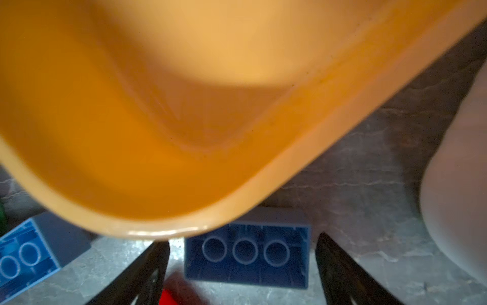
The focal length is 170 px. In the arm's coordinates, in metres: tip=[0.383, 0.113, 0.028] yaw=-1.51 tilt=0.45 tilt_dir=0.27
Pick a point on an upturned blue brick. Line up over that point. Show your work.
Upturned blue brick: pixel (246, 257)
Spot straight below the gripper: (238, 245)
Gap right in the image ≈ 0.005 m
Gap up in the image ≈ -0.004 m
Image right, in the arm's axes = (cos(yaw), sin(yaw)) = (cos(-1.51), sin(-1.51)) = (0.061, -0.998)
Image up, in the arm's axes = (-sin(yaw), cos(yaw)) = (0.998, 0.061)
Move = gap right × image right + gap up × image up = 0.005 × (0.061, -0.998) + (-0.004) × (0.998, 0.061) = (-0.004, -0.005) m
Target = tip + move = (0.383, 0.113) + (-0.004, -0.005) = (0.379, 0.108) m
Distance to move = √((-0.004)² + (-0.005)²) = 0.006 m
Lined up before the move (within 0.02 m)? 0.006 < 0.02, so yes
